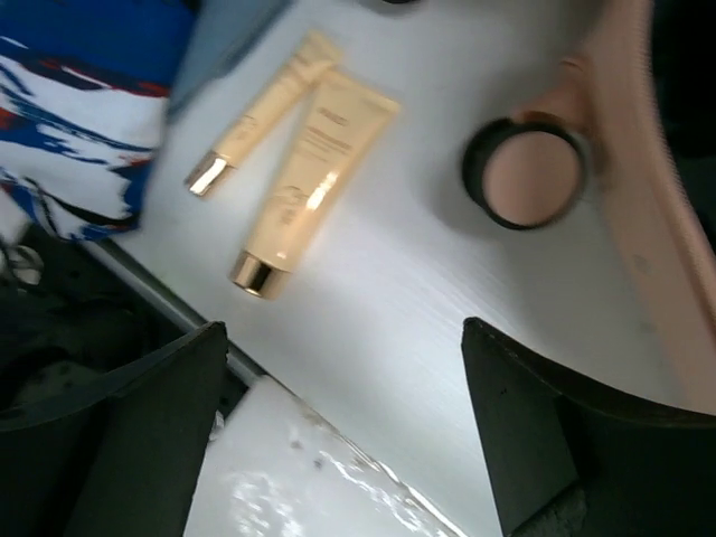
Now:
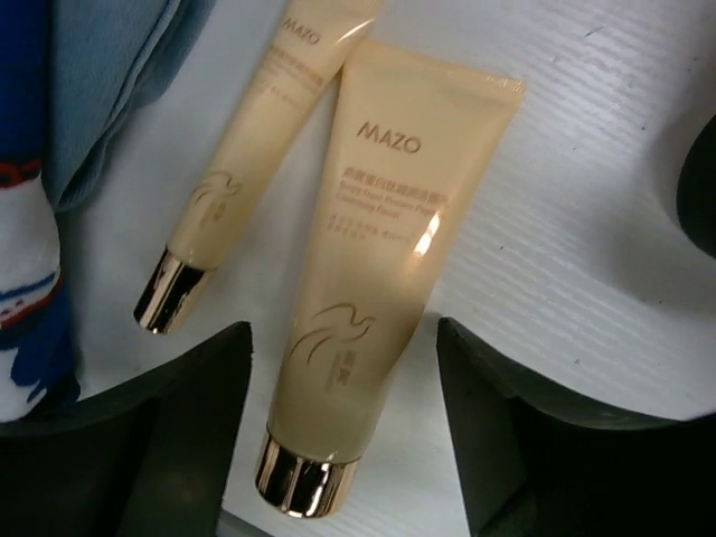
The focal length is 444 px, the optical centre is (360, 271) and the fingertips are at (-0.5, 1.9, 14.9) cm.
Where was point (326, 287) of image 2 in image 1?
[287, 178]
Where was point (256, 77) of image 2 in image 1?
[275, 77]
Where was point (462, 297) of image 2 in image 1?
[357, 205]
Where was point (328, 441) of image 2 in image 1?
[273, 254]
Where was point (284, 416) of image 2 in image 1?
[252, 238]
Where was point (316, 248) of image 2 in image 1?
[287, 162]
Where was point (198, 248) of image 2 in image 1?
[228, 153]
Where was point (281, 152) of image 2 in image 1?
[281, 113]
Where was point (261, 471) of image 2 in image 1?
[235, 269]
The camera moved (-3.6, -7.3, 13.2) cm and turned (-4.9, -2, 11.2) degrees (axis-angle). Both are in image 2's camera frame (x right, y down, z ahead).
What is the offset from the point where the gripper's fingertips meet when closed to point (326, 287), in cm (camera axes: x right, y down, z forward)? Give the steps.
Match in image 1: (287, 178)
Lens distortion: small
Corrected for the turn = (287, 178) rotated by (4.9, 2, -11.2) degrees = (281, 153)
Shift in y = 153 - 287 = -134 px
Pixels from centre = 153 - 271 = -118 px
Depth = (focal length * move down - pixels from centre * move ahead) / shift = (444 * (-7.3) - (-118) * 13.2) / (-134) = (-3241.2 - (-1557.6)) / (-134) = -1683.6 / (-134) = 12.6 cm
Right of the camera = (x - centre x) * depth / focal length = (326 - 360) * 12.6 / 444 = -1.0 cm
Down from the camera = (y - centre y) * depth / focal length = (287 - 271) * 12.6 / 444 = 0.5 cm
From the fingertips = (right, down, depth) - fingertips = (-1.0, 0.5, 12.6) - (-0.5, 1.9, 14.9) = (-0.5, -1.4, -2.3) cm
Between the fingers? no
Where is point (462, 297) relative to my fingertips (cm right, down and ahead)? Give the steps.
Match in image 1: (357, 205)
Lens distortion: small
Corrected for the turn = (357, 205) rotated by (4.9, 2, -11.2) degrees = (356, 166)
Shift in y = 166 - 297 = -131 px
Pixels from centre = 166 - 271 = -105 px
Depth = (focal length * move down - pixels from centre * move ahead) / shift = (444 * (-7.3) - (-105) * 13.2) / (-131) = (-3241.2 - (-1386)) / (-131) = -1855.2 / (-131) = 14.2 cm
Right of the camera = (x - centre x) * depth / focal length = (462 - 360) * 14.2 / 444 = 3.3 cm
Down from the camera = (y - centre y) * depth / focal length = (297 - 271) * 14.2 / 444 = 0.8 cm
From the fingertips = (right, down, depth) - fingertips = (3.3, 0.8, 14.2) - (-0.5, 1.9, 14.9) = (3.8, -1.1, -0.7) cm
Between the fingers? maybe
